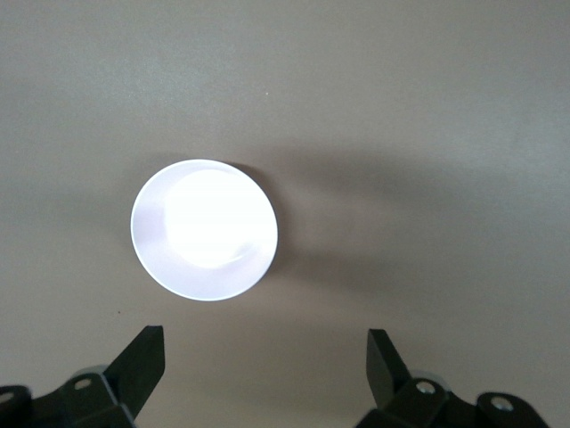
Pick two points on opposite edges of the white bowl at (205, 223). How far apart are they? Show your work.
Actual span ≈ 12.3 cm
Edge pixels: (131, 230), (277, 230)
Span in the image = 277 - 131 = 146 px
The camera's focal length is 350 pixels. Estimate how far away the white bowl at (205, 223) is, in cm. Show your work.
Distance = focal length · actual span / span in the image = 350 · 12.3 / 146 = 29.5 cm
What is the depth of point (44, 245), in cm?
33.2
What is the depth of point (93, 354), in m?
0.362
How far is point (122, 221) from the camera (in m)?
0.327
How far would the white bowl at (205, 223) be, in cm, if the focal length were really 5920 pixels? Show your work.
Distance = focal length · actual span / span in the image = 5920 · 12.3 / 146 = 498.7 cm
